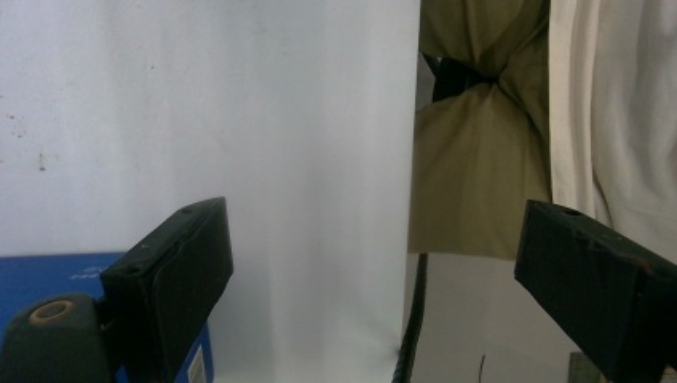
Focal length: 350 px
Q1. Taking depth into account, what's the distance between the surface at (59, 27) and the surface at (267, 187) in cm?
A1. Straight-line distance, the surface at (59, 27) to the surface at (267, 187): 14.1 cm.

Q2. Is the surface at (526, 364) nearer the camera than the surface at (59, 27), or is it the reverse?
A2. Of the surface at (526, 364) and the surface at (59, 27), the lower depth value goes to the surface at (59, 27).

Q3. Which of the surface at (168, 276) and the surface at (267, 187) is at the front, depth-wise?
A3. Between the surface at (267, 187) and the surface at (168, 276), the nearer to the camera turns out to be the surface at (168, 276).

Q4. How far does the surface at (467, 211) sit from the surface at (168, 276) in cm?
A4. A string stretched from the surface at (168, 276) to the surface at (467, 211) would measure 28.5 cm.

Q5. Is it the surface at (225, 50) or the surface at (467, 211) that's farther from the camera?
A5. Looking at the surface at (225, 50) and the surface at (467, 211), the one further back is the surface at (467, 211).

